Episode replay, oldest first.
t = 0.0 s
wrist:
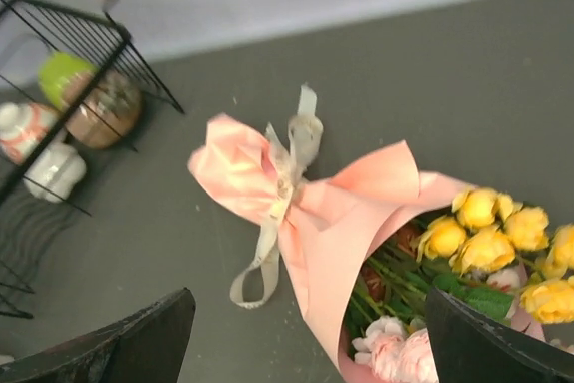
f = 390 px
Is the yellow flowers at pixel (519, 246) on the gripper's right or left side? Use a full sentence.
From the hand's current position, the yellow flowers at pixel (519, 246) are to the right.

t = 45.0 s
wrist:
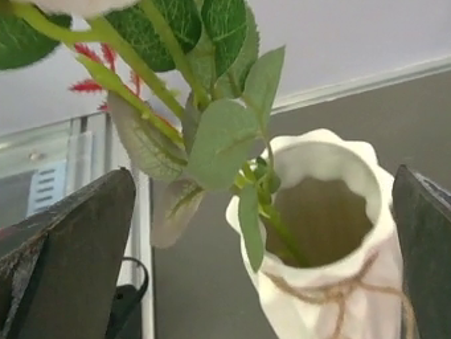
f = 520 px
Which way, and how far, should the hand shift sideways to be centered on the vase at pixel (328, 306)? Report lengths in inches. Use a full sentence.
The sideways correction needed to align the end effector with the vase at pixel (328, 306) is 1.0 inches right.

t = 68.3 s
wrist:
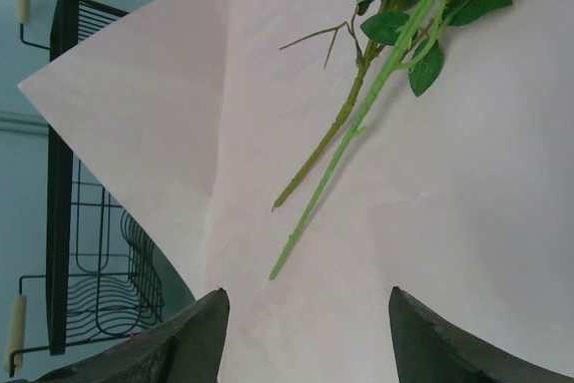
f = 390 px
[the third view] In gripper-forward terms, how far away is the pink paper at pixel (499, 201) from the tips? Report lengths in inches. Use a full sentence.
The fingertips would come level with the pink paper at pixel (499, 201) after a forward move of 2.7 inches.

